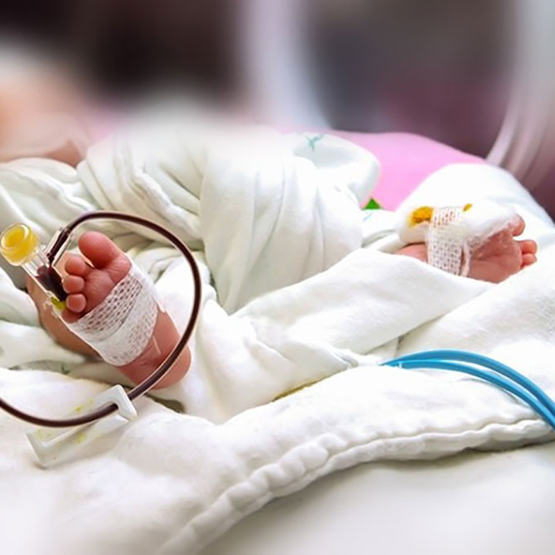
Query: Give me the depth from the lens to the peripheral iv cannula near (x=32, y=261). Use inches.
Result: Approx. 16.6 inches.
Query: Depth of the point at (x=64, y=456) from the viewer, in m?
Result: Approx. 0.419 metres.
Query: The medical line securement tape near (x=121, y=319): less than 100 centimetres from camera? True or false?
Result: True.
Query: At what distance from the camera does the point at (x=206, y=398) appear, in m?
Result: Approx. 0.460 metres.
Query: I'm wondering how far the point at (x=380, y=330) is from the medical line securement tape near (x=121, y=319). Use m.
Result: Approx. 0.122 metres.
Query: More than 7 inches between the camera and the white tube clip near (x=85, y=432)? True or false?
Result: True.
